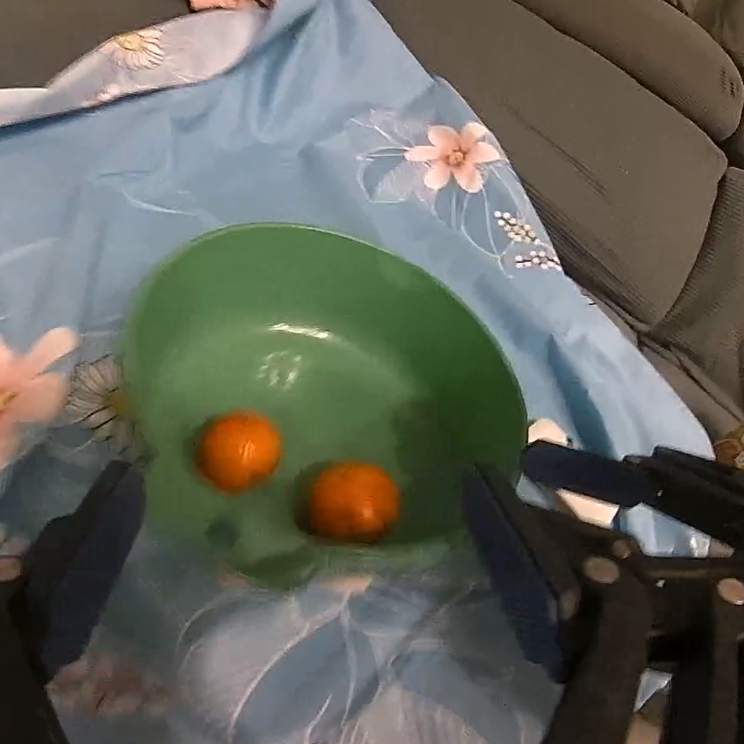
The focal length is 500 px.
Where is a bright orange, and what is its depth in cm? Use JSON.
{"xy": [241, 443], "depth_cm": 23.4}
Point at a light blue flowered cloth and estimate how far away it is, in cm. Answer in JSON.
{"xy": [358, 718], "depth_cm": 17.6}
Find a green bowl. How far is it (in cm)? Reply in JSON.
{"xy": [314, 329], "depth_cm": 32.9}
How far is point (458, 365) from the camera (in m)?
0.297
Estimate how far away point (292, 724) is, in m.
0.169
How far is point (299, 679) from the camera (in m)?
0.186
